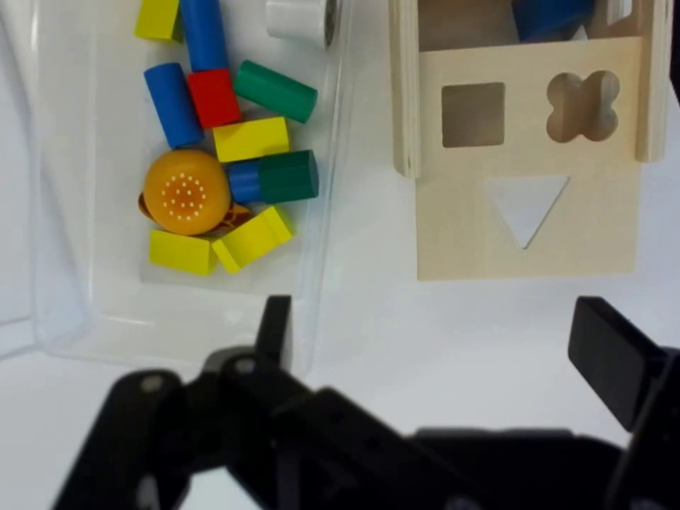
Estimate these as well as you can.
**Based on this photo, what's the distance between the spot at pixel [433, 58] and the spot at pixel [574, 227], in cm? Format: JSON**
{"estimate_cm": 12.7}

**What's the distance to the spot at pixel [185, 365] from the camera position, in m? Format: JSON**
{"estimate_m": 0.458}

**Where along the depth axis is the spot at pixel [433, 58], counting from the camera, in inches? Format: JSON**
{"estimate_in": 11.4}

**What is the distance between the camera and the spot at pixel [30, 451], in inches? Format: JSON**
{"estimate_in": 19.4}

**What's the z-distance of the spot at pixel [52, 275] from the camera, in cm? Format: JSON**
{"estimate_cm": 45.2}

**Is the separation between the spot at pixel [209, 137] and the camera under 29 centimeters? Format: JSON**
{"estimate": false}

